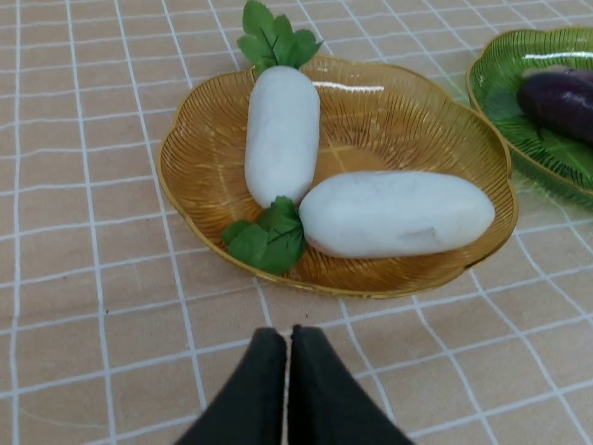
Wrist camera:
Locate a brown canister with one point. Not found.
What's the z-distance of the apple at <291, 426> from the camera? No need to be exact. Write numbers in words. Not found.
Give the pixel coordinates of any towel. No towel visible.
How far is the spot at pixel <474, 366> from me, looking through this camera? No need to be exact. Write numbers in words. Thirty-four centimetres.
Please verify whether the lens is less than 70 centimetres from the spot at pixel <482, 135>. Yes.
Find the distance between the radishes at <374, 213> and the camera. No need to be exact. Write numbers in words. Thirty-four centimetres.
